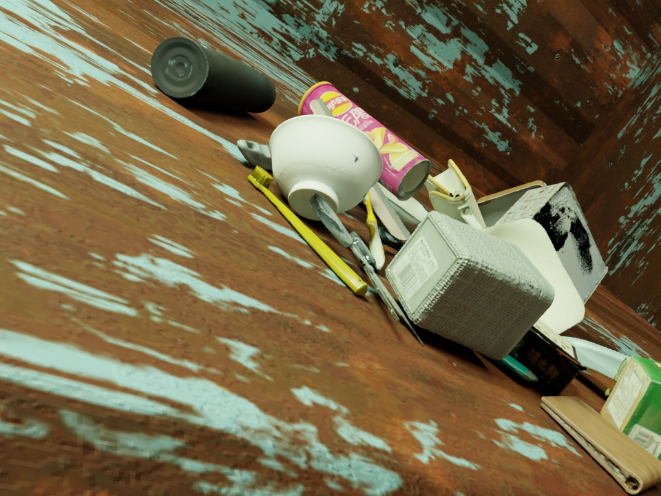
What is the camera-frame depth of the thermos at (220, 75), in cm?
82.3
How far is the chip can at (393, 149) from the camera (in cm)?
91.0
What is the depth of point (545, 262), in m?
0.813
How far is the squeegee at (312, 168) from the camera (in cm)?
76.3
